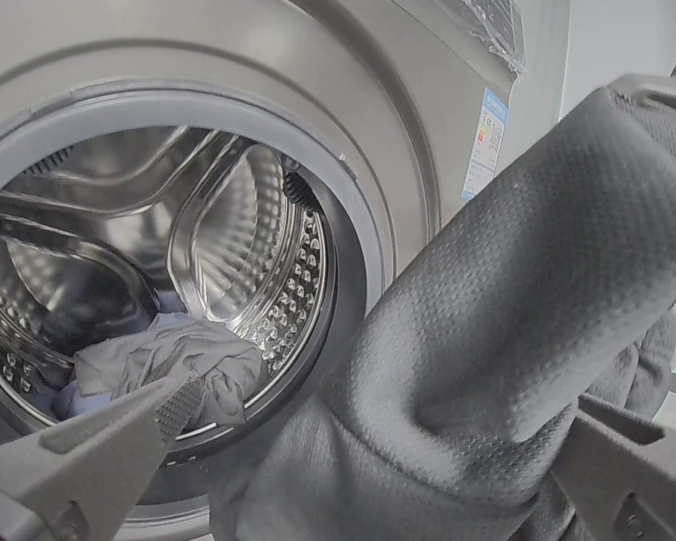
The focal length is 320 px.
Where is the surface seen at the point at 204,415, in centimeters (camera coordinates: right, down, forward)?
(-13.0, 14.7, 29.8)

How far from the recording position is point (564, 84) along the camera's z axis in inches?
71.75

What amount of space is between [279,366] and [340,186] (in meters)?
0.234

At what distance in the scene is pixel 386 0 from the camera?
158 millimetres

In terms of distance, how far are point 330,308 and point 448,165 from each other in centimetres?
17.0

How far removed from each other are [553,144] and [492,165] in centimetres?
26.6

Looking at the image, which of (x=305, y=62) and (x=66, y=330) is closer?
(x=305, y=62)

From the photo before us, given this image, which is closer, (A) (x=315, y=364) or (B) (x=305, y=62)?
(B) (x=305, y=62)

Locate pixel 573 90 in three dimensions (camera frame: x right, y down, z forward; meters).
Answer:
(1.763, -1.265, 1.782)

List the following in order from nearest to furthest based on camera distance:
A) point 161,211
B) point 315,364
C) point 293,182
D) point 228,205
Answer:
point 293,182, point 315,364, point 161,211, point 228,205

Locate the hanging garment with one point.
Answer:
[467, 358]

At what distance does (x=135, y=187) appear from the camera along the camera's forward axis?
0.358m

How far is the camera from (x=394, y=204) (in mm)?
249

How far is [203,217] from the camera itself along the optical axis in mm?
436

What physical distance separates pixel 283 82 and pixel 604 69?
9.052 ft

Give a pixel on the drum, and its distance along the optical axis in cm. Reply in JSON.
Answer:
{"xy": [121, 233], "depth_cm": 37.4}

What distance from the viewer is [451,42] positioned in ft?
0.677

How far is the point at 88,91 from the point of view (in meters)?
0.101

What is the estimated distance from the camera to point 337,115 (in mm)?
187
